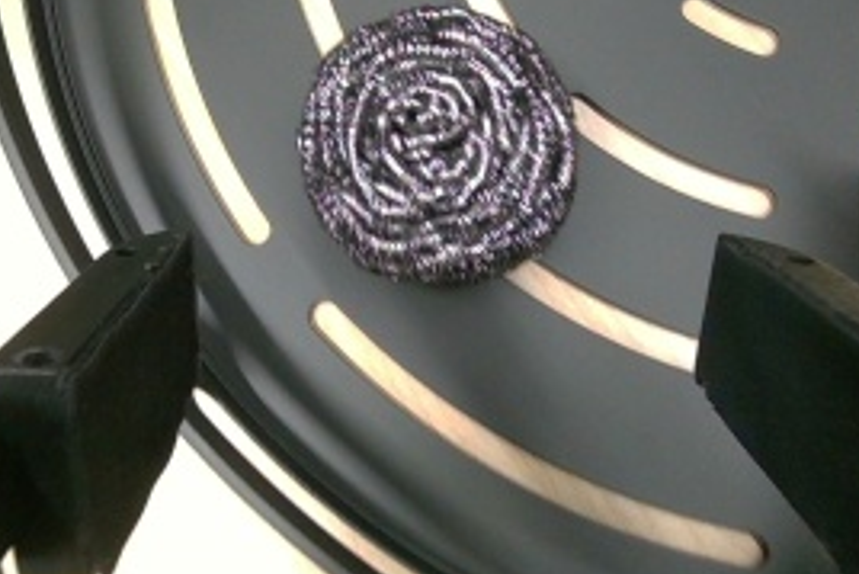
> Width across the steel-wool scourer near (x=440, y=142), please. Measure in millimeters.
55
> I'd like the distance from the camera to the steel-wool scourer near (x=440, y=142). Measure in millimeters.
136
